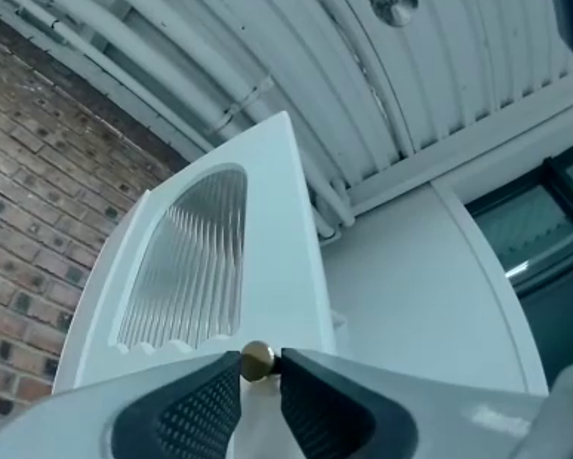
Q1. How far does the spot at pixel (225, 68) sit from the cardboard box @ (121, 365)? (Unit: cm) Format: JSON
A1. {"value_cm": null}

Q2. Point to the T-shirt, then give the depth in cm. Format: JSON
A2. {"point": null, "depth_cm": null}

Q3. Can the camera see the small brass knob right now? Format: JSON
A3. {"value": true}

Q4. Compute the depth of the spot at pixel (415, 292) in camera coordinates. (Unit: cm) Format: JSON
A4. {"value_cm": 119}

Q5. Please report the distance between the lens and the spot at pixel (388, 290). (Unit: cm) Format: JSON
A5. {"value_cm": 129}

